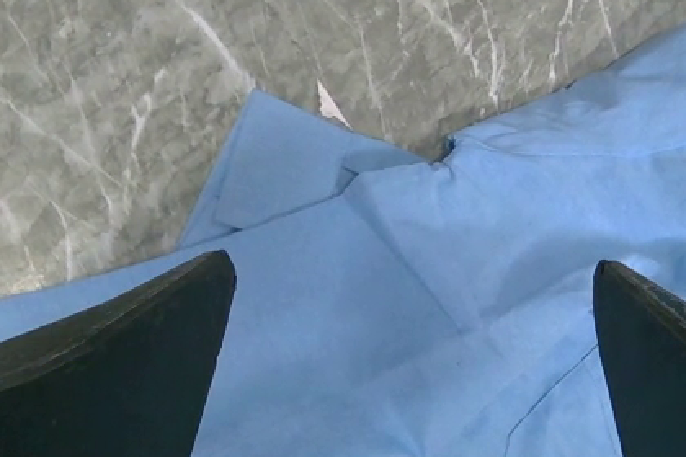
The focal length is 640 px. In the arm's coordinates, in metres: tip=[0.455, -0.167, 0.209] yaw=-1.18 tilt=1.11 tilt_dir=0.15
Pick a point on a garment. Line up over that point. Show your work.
Garment: at (407, 420)
Going straight down, the gripper lands at: (262, 289)
Gap right in the image ≈ 0.067 m
Gap up in the image ≈ -0.061 m
Image right, in the arm's axes = (cos(yaw), sin(yaw)) = (cos(-1.18), sin(-1.18)) = (0.381, -0.925)
Image up, in the arm's axes = (-sin(yaw), cos(yaw)) = (0.925, 0.381)
Move = gap right × image right + gap up × image up = 0.067 × (0.381, -0.925) + (-0.061) × (0.925, 0.381) = (-0.031, -0.085) m
Target = tip + move = (0.455, -0.167) + (-0.031, -0.085) = (0.424, -0.252) m
Length of the move = √((-0.031)² + (-0.085)²) = 0.090 m
Lined up to begin with (within 0.02 m)? 0.090 ≥ 0.02, so no
